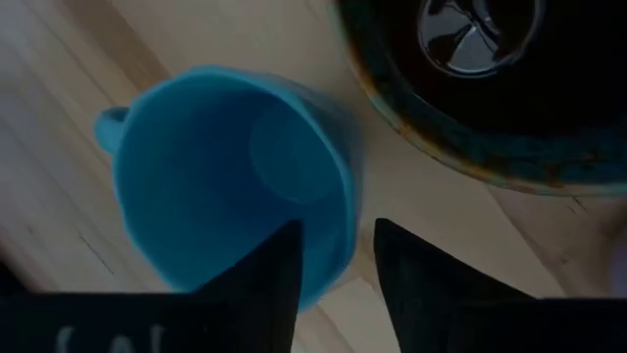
After mirroring the image left-to-right, would the blue mug sit to the left or right of the handle?
left
Tap the blue mug on its left side, camera view. Does the blue mug end up closer or farther, relative to the handle?
farther
